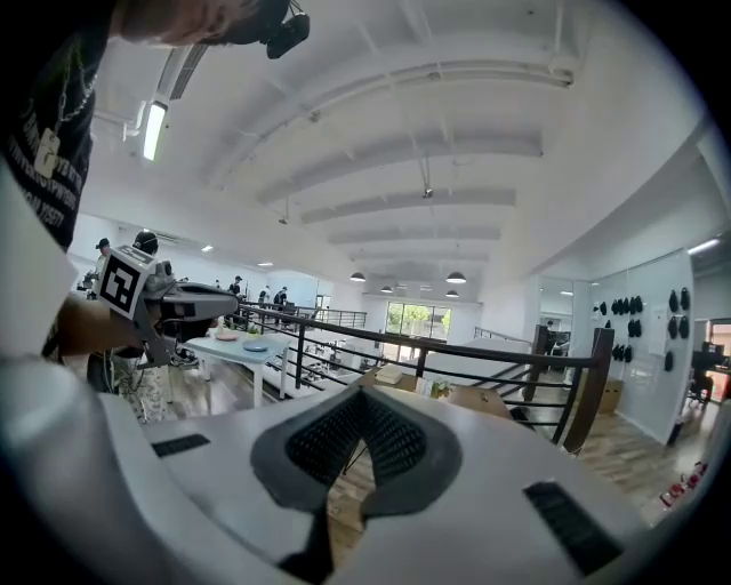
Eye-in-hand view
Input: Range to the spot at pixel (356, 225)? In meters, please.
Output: 5.1
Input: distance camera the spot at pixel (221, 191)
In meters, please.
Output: 2.8
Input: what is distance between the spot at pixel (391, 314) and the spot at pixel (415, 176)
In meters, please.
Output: 5.1
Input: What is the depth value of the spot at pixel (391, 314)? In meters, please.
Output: 6.9
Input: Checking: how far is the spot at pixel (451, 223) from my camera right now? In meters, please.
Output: 4.1
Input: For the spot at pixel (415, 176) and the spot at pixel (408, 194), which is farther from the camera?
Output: spot at pixel (408, 194)
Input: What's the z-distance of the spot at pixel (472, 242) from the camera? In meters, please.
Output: 4.6
